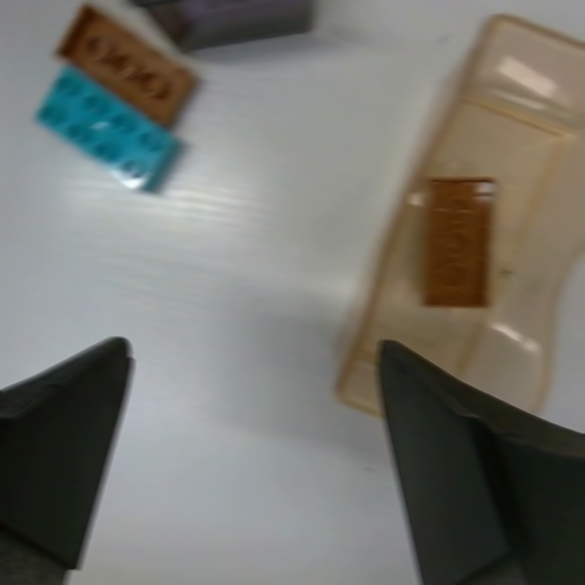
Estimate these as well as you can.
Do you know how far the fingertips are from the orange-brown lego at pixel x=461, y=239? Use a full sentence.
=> Distance from the claw tips to the orange-brown lego at pixel x=461, y=239 is estimated at 13.7 cm.
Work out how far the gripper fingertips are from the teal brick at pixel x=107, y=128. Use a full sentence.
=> The distance separating the teal brick at pixel x=107, y=128 from the fingertips is 14.7 cm.
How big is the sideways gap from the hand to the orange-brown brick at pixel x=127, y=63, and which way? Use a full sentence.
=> The off-center distance of the orange-brown brick at pixel x=127, y=63 from the gripper centerline is 6.7 cm left.
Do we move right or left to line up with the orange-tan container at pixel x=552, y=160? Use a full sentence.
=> With the gripper as reference, the orange-tan container at pixel x=552, y=160 sits to the right.
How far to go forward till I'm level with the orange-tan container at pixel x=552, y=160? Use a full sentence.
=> The orange-tan container at pixel x=552, y=160 lies ahead of the gripper tips, along the gripper axis, by 12.2 cm.
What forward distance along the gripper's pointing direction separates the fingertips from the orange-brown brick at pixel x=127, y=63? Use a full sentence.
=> The orange-brown brick at pixel x=127, y=63 lies ahead of the gripper tips, along the gripper axis, by 15.7 cm.
